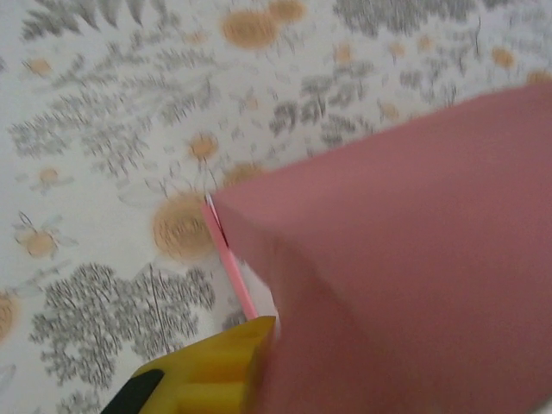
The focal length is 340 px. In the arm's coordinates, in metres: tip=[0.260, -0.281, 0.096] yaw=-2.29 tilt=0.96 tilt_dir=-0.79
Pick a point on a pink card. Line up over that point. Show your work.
Pink card: at (406, 258)
Spot straight below the gripper: (268, 357)
Offset right in the picture ≈ 0.075 m
Offset up in the picture ≈ 0.050 m
Picture right, in the arm's axes = (cos(yaw), sin(yaw)) = (cos(-2.29), sin(-2.29)) = (-0.659, -0.752)
Picture up, in the arm's axes = (-sin(yaw), cos(yaw)) = (0.752, -0.659)
Move = offset right × picture right + offset up × picture up = 0.075 × (-0.659, -0.752) + 0.050 × (0.752, -0.659) = (-0.012, -0.089) m
New position = tip + move = (0.260, -0.281) + (-0.012, -0.089) = (0.248, -0.370) m
Length of the move = √((-0.012)² + (-0.089)²) = 0.090 m
Lined up before the move (within 0.02 m)? 0.090 ≥ 0.02, so no
